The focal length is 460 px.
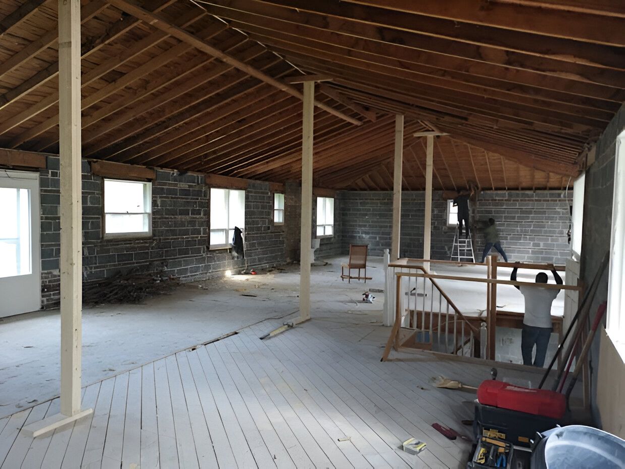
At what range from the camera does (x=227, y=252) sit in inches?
464

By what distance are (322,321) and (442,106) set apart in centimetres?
352

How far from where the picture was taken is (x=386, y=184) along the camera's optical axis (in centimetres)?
1714

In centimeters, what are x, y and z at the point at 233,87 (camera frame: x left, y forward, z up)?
(127, 744, 236)

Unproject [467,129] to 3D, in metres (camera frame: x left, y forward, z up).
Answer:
(-2.49, 7.47, 1.70)

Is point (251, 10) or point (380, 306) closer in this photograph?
point (251, 10)

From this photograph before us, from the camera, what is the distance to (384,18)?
11.6 feet

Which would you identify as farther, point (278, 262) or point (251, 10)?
point (278, 262)

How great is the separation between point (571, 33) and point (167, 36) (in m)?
4.48

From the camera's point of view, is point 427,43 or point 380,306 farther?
point 380,306

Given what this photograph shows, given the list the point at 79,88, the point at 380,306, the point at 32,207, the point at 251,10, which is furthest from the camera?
the point at 380,306

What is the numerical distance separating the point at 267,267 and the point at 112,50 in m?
8.44

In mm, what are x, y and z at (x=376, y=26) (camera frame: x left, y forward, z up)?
(-526, 3830, 1722)

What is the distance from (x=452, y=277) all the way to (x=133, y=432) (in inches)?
140

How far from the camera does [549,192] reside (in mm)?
14559

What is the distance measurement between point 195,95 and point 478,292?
7.03 metres

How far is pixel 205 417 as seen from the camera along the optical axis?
3.69m

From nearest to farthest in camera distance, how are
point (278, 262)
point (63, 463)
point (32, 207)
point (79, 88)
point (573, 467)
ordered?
point (573, 467) < point (63, 463) < point (79, 88) < point (32, 207) < point (278, 262)

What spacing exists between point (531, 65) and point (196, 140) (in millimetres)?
6944

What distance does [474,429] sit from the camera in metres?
3.41

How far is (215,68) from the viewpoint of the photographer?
6.57m

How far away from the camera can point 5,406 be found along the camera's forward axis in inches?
150

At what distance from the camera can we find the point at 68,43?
3.41m
